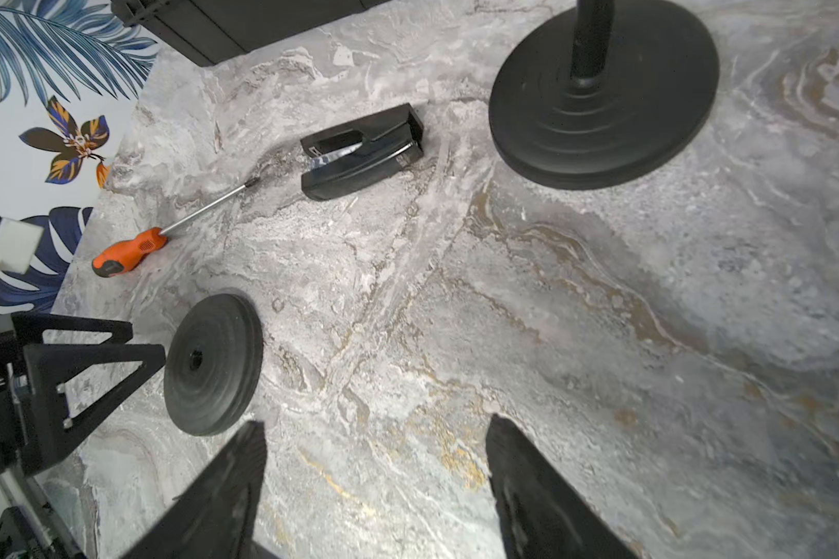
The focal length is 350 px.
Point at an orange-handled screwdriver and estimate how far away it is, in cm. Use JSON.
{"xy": [117, 260], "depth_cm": 41.3}
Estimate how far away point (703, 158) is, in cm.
17.8
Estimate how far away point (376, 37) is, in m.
0.34
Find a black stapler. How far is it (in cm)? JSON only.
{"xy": [386, 134], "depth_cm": 25.3}
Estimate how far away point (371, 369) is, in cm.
23.3
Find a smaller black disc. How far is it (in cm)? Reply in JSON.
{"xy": [217, 345], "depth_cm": 29.0}
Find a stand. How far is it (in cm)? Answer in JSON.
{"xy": [603, 93], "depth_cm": 19.4}
